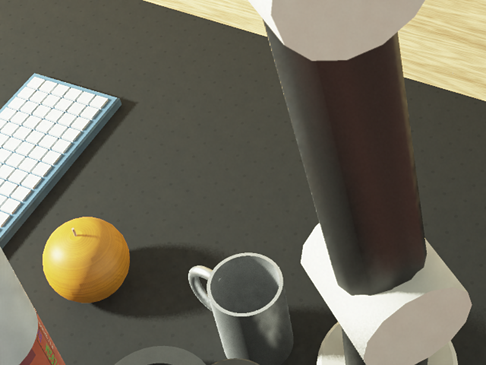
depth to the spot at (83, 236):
86.3 cm
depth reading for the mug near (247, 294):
84.4 cm
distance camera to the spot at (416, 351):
68.2 cm
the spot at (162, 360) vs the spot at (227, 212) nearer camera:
the spot at (162, 360)
